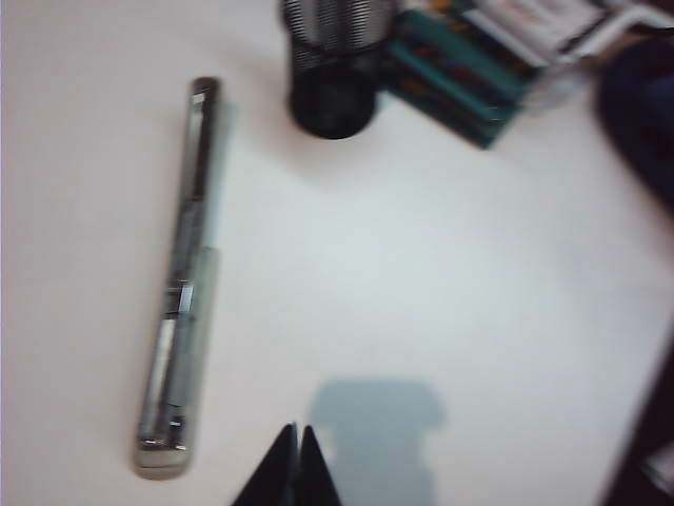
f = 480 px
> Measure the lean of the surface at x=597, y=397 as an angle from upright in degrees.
90
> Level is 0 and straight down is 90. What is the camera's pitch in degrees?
68
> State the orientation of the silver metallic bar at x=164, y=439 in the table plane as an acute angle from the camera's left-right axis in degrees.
88
